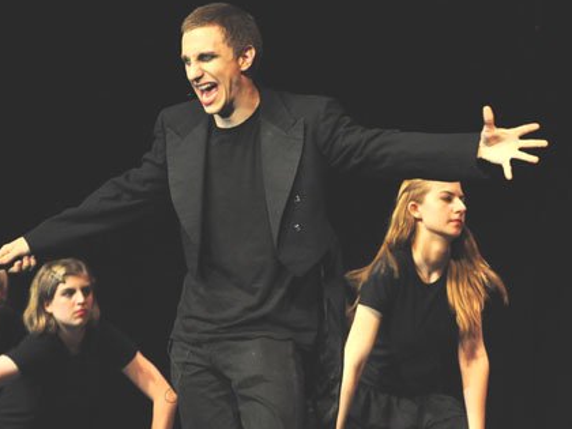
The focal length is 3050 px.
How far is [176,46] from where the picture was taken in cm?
1056

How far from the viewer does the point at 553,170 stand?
10152mm

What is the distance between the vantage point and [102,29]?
10.5 meters

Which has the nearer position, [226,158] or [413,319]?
[226,158]

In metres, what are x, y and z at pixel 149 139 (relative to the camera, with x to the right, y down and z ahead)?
(-0.48, -0.26, 10.70)

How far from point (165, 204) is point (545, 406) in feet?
11.5

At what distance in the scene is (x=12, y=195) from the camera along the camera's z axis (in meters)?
10.7

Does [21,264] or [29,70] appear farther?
[29,70]

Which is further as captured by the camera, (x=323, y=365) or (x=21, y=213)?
(x=21, y=213)

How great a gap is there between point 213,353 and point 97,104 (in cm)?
400

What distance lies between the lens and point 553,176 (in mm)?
10136

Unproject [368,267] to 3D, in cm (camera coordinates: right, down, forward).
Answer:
(26, 17, 946)

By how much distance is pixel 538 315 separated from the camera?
10266 mm

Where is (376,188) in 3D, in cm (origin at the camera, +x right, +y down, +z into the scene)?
(32, -9, 1072)

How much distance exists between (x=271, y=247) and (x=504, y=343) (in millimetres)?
3793

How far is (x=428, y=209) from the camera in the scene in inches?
364

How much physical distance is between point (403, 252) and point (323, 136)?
9.12ft

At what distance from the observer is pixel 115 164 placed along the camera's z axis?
34.9 ft

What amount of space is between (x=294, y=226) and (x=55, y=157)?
420 cm

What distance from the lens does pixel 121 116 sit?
10616 mm

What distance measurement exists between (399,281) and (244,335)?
2.72m
